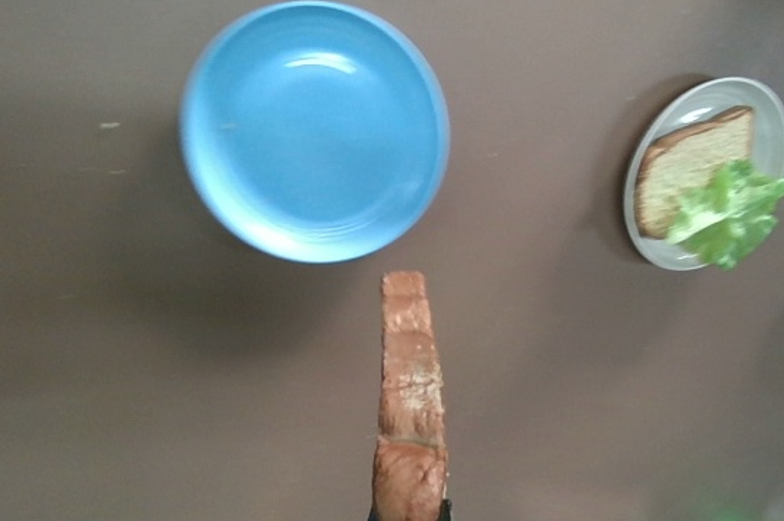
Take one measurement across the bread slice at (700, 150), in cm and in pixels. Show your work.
Actual span ~ 15.1 cm
Edges: (636, 211), (747, 107)
Span in the image = sqrt((747 - 636)**2 + (211 - 107)**2) = 152 px
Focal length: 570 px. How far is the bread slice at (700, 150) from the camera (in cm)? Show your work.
Depth = focal length * actual span / span in the image = 570 * 15.1 / 152 = 56.6 cm
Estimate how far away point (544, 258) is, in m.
0.586
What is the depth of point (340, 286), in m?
0.526
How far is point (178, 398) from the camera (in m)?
0.523
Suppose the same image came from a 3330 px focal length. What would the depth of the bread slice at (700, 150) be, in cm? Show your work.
Depth = focal length * actual span / span in the image = 3330 * 15.1 / 152 = 330.8 cm
